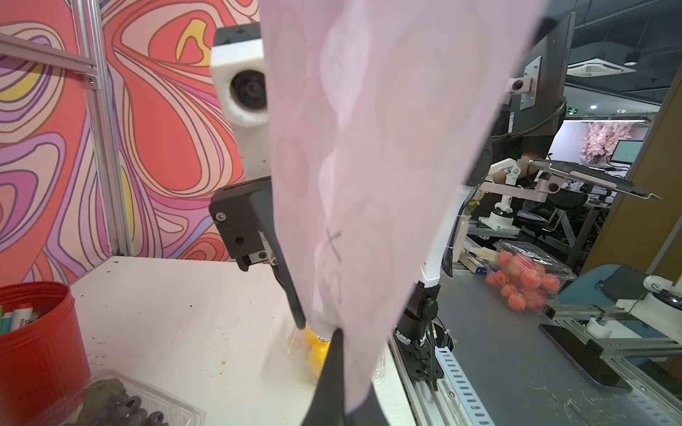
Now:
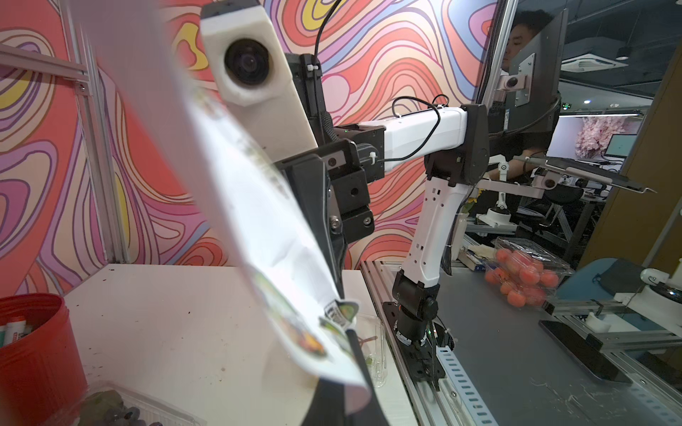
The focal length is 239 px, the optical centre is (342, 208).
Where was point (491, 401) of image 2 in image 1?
[489, 403]
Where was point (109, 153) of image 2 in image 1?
[115, 146]
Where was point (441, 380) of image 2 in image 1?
[440, 380]
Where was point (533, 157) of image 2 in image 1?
[537, 160]
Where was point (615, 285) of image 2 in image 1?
[617, 292]
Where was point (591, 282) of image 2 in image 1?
[594, 287]
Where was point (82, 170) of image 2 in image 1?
[89, 163]
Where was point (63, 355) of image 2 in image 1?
[68, 342]
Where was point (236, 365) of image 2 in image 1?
[236, 359]
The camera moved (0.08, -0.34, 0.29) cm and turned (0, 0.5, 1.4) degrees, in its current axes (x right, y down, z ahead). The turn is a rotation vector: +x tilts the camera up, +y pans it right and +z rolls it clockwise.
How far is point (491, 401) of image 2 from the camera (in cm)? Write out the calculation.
Match in image 1: (489, 403)
Lens distortion: small, but non-square pixels can throw off triangulation
Depth ≈ 43.0 cm
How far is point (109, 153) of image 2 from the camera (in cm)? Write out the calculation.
Match in image 1: (115, 146)
Lens distortion: small
With the camera's turn undone = (115, 146) rotated by (0, -0.5, -1.4) degrees = (110, 151)
Shift in y = 151 - 153 = -2 px, too small to triangulate
Depth ≈ 62.8 cm
